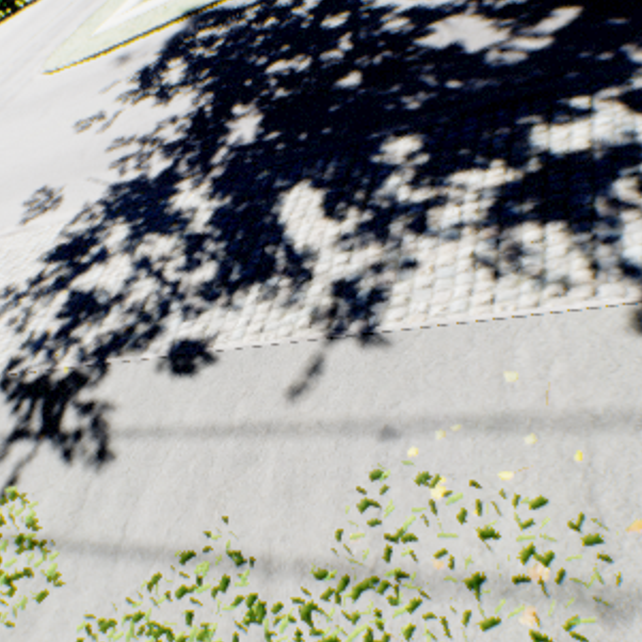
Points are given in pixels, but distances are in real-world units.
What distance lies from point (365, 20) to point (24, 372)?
7.87 meters

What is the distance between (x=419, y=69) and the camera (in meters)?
9.14

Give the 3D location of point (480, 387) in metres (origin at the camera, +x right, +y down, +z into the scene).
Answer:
(1.10, 0.47, 4.95)

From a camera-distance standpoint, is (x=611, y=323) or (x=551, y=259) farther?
(x=551, y=259)

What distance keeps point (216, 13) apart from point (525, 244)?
13.2 m

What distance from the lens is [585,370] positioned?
4.72 m

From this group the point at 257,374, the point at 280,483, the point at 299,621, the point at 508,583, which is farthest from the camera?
the point at 257,374

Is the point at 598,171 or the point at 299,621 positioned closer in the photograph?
the point at 299,621

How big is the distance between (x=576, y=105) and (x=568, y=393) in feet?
11.8

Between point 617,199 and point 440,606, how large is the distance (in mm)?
3561

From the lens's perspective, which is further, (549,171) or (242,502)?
(549,171)

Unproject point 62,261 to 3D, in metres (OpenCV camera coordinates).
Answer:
(-3.70, -0.85, 9.37)

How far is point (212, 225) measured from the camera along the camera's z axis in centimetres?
823

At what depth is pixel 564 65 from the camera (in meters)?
7.69

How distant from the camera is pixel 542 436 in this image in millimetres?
4474

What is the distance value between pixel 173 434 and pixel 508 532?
298cm

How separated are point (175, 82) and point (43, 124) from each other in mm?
4318

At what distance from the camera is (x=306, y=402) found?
5.52 metres

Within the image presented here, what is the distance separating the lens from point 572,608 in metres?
3.66

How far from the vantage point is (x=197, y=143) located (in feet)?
34.7

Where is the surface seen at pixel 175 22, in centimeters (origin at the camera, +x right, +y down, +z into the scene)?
(-383, -773, 1747)

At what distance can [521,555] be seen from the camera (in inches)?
153

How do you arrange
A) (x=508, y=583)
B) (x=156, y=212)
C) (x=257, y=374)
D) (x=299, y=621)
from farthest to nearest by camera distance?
(x=156, y=212) → (x=257, y=374) → (x=299, y=621) → (x=508, y=583)
